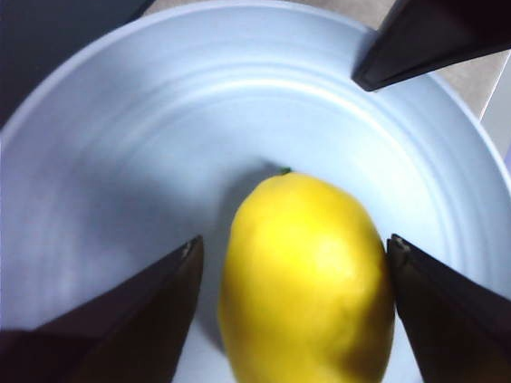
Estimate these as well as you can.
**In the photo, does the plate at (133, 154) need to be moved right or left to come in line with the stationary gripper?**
right

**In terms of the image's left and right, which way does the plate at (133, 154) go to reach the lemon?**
right

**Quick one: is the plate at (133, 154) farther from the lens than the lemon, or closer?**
farther

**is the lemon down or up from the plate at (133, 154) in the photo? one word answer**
down

